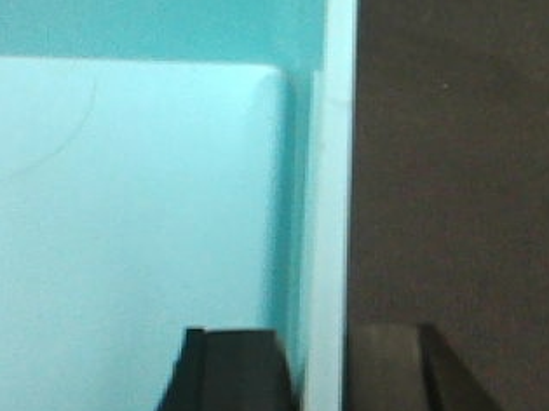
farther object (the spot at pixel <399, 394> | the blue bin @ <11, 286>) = blue bin @ <11, 286>
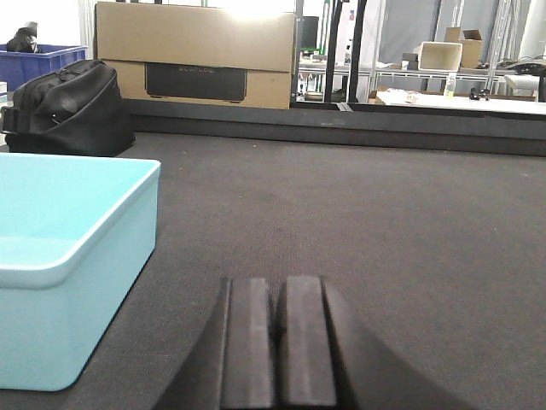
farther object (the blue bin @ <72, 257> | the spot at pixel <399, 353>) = spot at pixel <399, 353>
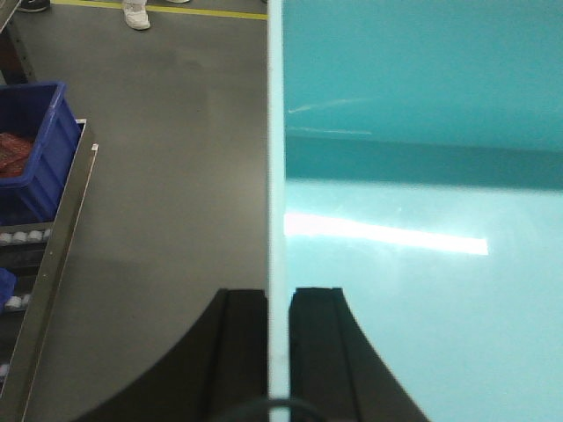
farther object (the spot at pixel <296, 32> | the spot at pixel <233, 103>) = spot at pixel <233, 103>
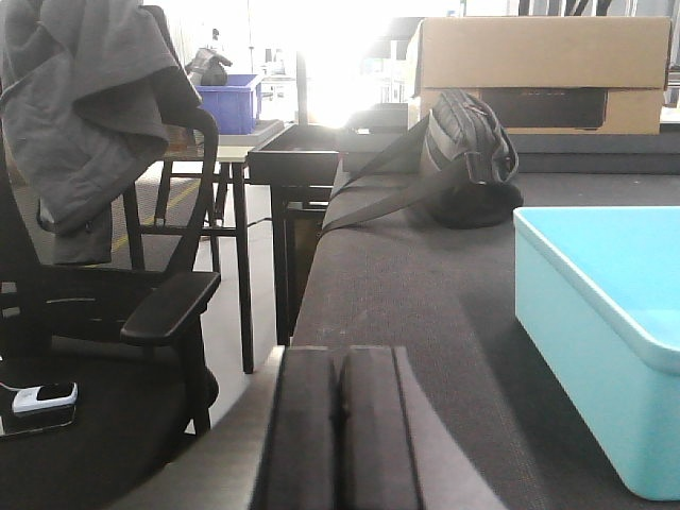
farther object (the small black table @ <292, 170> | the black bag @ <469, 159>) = small black table
